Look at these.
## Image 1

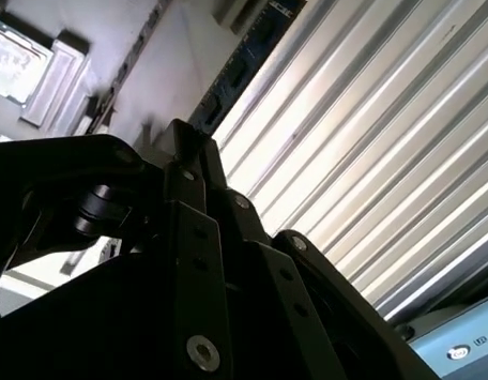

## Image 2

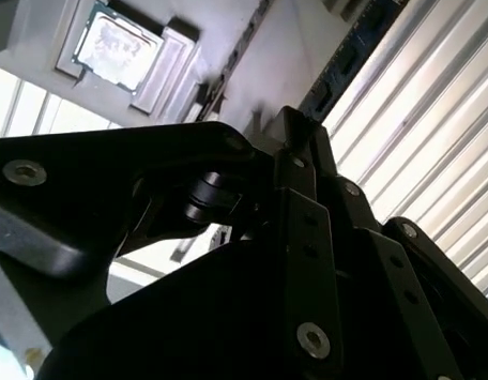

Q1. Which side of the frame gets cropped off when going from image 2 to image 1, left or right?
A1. Left

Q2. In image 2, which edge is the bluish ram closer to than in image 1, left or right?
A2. Right

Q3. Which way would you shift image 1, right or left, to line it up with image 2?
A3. Right

